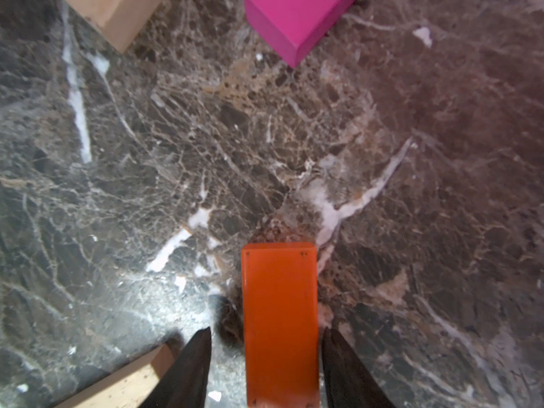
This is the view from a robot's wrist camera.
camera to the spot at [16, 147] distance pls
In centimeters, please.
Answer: About 10.3 cm
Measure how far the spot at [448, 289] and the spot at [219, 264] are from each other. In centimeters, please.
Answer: About 10.2 cm
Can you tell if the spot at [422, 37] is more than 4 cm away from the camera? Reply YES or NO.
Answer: YES
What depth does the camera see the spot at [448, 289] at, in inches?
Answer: About 4.0 in
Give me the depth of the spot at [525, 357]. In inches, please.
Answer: About 4.0 in
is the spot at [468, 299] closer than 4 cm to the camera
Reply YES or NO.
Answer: NO
